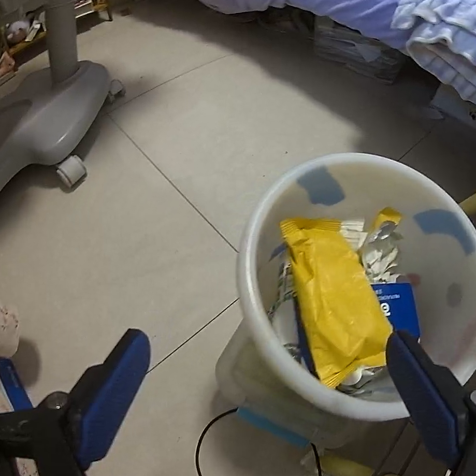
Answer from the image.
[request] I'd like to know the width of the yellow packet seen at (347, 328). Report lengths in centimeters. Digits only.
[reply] 4.9
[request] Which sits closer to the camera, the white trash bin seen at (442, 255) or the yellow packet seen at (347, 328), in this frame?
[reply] yellow packet
